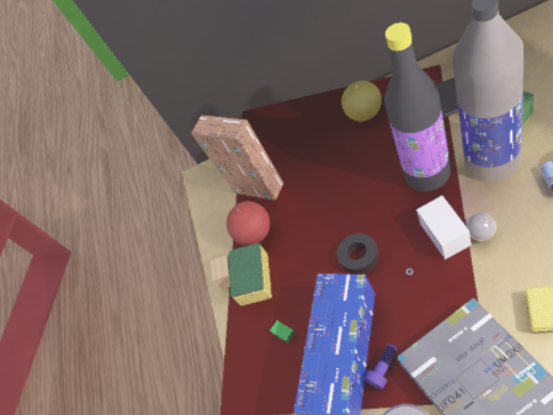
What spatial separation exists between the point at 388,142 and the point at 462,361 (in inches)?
17.01

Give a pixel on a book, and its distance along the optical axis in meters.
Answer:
[492,390], 0.713 meters

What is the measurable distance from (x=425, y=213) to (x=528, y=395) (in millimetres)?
303

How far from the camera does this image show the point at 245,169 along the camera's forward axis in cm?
98.7

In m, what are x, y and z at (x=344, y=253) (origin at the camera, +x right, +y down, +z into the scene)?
(0.110, 0.074, 0.914)

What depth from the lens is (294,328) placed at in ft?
2.929

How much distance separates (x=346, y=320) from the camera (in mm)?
792

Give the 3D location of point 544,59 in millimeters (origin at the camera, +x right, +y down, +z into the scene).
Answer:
(470, -257, 1011)

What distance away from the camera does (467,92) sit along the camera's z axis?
2.544 feet

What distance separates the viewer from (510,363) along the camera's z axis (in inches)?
28.47

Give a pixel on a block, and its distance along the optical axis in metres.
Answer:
(221, 271), 0.958 metres

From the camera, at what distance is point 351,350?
0.766 metres

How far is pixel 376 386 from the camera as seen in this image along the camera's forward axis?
0.785 metres

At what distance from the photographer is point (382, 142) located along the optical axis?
3.394ft

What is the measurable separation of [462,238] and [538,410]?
26.5cm
